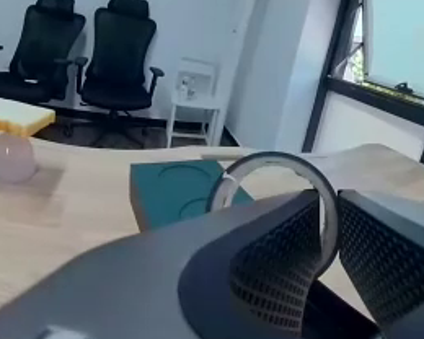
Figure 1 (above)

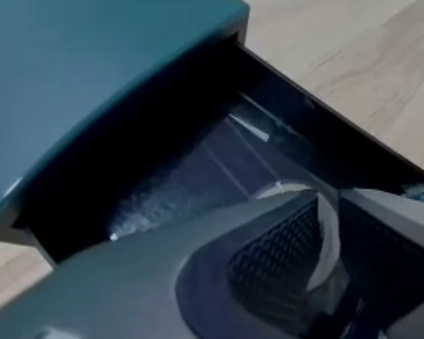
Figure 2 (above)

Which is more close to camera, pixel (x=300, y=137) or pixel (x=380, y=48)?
pixel (x=300, y=137)
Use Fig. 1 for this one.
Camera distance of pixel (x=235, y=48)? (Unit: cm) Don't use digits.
one hundred ninety-six centimetres
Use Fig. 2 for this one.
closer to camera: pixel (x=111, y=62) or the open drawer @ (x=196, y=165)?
pixel (x=111, y=62)
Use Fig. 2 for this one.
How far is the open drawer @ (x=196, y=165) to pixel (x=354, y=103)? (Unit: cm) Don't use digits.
twelve centimetres
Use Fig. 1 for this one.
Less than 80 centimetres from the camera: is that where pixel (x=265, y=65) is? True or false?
false
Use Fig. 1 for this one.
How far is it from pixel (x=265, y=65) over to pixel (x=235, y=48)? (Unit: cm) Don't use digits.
thirty-one centimetres
